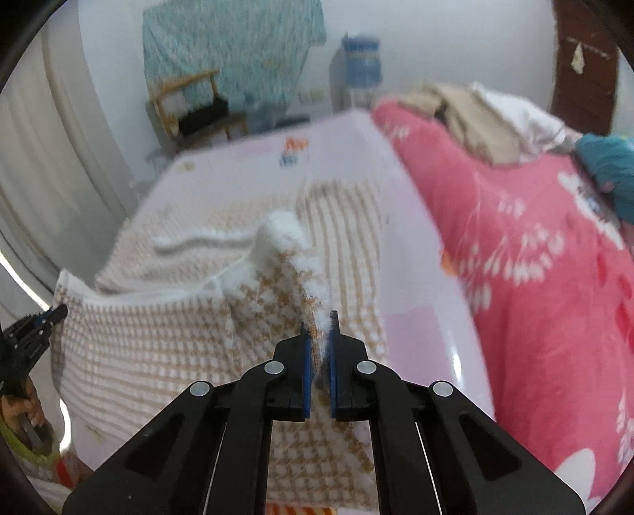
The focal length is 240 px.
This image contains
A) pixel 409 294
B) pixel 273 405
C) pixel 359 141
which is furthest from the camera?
pixel 359 141

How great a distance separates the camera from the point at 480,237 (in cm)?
23.9

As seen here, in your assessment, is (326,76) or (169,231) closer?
(169,231)

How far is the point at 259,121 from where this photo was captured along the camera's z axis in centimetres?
149.2

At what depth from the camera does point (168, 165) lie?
142.2cm

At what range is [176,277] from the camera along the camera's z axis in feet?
0.809

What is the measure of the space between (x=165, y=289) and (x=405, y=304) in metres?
0.259

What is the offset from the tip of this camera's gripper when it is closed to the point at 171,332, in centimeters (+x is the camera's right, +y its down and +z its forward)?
(-10.5, 1.5, 0.7)

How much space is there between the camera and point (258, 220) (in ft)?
0.930

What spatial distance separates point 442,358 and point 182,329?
20.4 cm

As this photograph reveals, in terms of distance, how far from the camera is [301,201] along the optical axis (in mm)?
298

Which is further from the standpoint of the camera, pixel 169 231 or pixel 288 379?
pixel 169 231

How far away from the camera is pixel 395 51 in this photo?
118.2 cm

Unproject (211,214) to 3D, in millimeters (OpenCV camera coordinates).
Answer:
(-156, -58, 308)

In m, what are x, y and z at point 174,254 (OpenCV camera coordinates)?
(-0.191, -0.001, 0.270)

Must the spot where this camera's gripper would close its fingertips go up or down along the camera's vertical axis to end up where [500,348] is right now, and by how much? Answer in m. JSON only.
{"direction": "down", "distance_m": 0.047}

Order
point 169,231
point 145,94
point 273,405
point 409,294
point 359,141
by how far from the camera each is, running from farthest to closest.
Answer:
point 145,94
point 359,141
point 169,231
point 409,294
point 273,405

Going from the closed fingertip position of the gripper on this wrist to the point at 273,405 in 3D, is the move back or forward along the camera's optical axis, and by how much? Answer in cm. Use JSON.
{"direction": "back", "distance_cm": 6.7}

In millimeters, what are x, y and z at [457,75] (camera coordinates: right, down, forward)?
(1043, -1417, 1304)

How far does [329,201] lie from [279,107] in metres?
1.618

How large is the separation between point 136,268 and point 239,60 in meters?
1.692

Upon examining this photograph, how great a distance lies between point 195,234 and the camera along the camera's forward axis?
0.275 m

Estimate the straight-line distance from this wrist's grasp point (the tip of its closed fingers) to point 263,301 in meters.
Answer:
0.037

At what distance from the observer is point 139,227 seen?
12.97 inches

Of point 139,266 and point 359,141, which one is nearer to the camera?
point 139,266

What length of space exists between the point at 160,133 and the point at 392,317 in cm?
205.5

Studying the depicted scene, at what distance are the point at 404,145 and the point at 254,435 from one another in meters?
0.460
